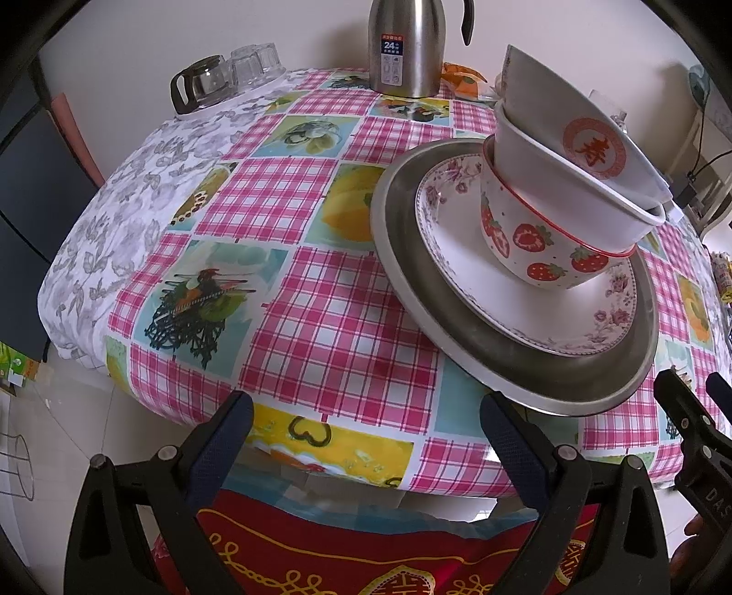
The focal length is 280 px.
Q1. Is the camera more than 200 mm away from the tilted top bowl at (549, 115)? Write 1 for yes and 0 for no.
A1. 0

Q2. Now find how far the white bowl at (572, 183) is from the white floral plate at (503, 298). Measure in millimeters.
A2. Roughly 86 mm.

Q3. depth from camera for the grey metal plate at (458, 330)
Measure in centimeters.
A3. Close to 12.6 cm.

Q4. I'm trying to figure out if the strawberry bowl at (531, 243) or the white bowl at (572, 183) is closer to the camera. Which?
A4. The white bowl is closest.

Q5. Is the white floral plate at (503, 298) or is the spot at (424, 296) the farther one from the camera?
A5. The farther one is the white floral plate at (503, 298).

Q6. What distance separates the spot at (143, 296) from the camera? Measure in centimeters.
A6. The spot at (143, 296) sits about 19.9 cm away.

